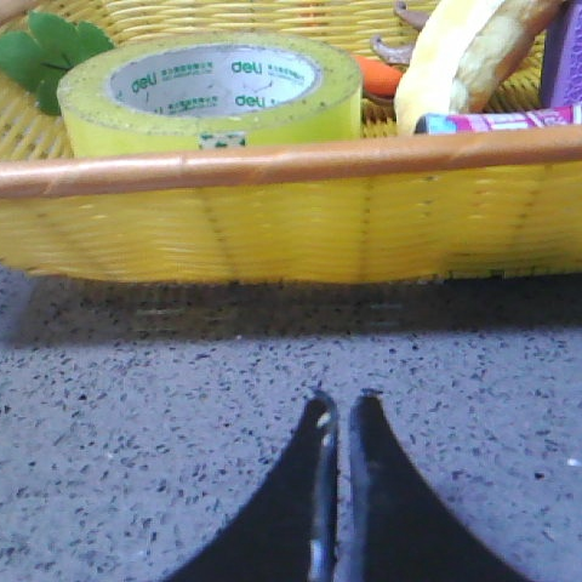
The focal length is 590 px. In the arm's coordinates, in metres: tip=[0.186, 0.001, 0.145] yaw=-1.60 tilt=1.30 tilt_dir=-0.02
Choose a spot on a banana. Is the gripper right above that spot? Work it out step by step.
Banana: at (464, 62)
Where the gripper would land: (347, 542)
Gap right in the image ≈ 0.063 m
Gap up in the image ≈ 0.198 m
Image right, in the arm's axes = (cos(yaw), sin(yaw)) = (cos(-1.60), sin(-1.60)) = (-0.029, -1.000)
Image up, in the arm's axes = (-sin(yaw), cos(yaw)) = (1.000, -0.029)
Move = gap right × image right + gap up × image up = 0.063 × (-0.029, -1.000) + 0.198 × (1.000, -0.029) = (0.196, -0.069) m
Goal = tip + move = (0.186, 0.001) + (0.196, -0.069) = (0.382, -0.068) m
Distance to move = √(0.196² + (-0.069)²) = 0.208 m
Lined up (within 0.02 m)? 0.208 ≥ 0.02, so no
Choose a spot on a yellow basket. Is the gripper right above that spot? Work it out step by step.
Yellow basket: at (308, 232)
Where the gripper would land: (347, 542)
Gap right in the image ≈ -0.006 m
Gap up in the image ≈ 0.070 m
Image right, in the arm's axes = (cos(yaw), sin(yaw)) = (cos(-1.60), sin(-1.60)) = (-0.029, -1.000)
Image up, in the arm's axes = (-sin(yaw), cos(yaw)) = (1.000, -0.029)
Move = gap right × image right + gap up × image up = -0.006 × (-0.029, -1.000) + 0.070 × (1.000, -0.029) = (0.070, 0.004) m
Goal = tip + move = (0.186, 0.001) + (0.070, 0.004) = (0.256, 0.005) m
Distance to move = √(0.070² + 0.004²) = 0.070 m
Lined up (within 0.02 m)? 0.070 ≥ 0.02, so no
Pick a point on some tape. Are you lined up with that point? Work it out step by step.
Tape: at (212, 91)
Where the gripper would land: (347, 542)
Gap right in the image ≈ -0.051 m
Gap up in the image ≈ 0.191 m
Image right, in the arm's axes = (cos(yaw), sin(yaw)) = (cos(-1.60), sin(-1.60)) = (-0.029, -1.000)
Image up, in the arm's axes = (-sin(yaw), cos(yaw)) = (1.000, -0.029)
Move = gap right × image right + gap up × image up = -0.051 × (-0.029, -1.000) + 0.191 × (1.000, -0.029) = (0.192, 0.045) m
Goal = tip + move = (0.186, 0.001) + (0.192, 0.045) = (0.378, 0.046) m
Distance to move = √(0.192² + 0.045²) = 0.197 m
Lined up (within 0.02 m)? 0.197 ≥ 0.02, so no
